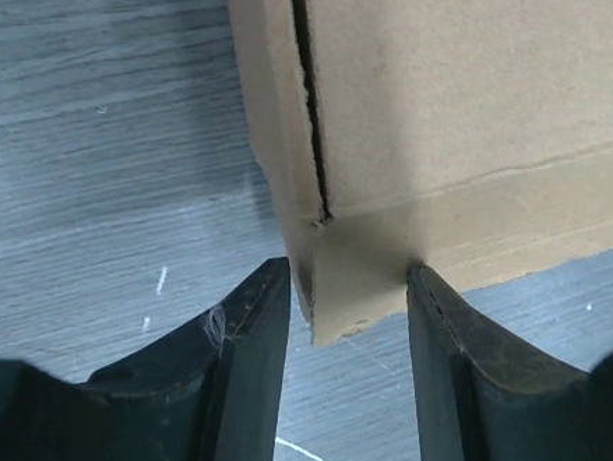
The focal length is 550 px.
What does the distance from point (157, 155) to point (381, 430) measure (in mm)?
165

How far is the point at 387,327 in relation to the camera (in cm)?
22.2

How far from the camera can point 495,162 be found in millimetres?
144

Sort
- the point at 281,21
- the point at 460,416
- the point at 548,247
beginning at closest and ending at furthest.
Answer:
the point at 460,416 < the point at 281,21 < the point at 548,247

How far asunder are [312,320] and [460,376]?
0.086m

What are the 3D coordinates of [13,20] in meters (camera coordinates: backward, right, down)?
(-0.135, -0.071, -0.051)

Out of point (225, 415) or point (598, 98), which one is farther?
point (598, 98)

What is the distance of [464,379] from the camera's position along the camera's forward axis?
0.074 m

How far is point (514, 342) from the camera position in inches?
3.47

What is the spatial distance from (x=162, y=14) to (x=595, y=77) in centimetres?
11.7

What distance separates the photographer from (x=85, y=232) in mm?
166

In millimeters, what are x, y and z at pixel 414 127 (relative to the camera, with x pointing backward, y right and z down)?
(-133, 27, -25)

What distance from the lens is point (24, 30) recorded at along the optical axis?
137 mm

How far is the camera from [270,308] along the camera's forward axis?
0.382ft

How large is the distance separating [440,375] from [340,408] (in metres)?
0.156

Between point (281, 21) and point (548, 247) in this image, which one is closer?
point (281, 21)

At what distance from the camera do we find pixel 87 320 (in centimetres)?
18.0

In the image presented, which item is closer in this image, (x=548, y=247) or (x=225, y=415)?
(x=225, y=415)

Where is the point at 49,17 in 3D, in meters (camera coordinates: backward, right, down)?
(-0.137, -0.063, -0.053)

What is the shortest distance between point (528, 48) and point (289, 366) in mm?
144

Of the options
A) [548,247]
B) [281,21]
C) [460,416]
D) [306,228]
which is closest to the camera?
[460,416]

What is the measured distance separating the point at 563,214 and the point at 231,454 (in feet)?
0.418

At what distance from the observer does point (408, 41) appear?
125 mm
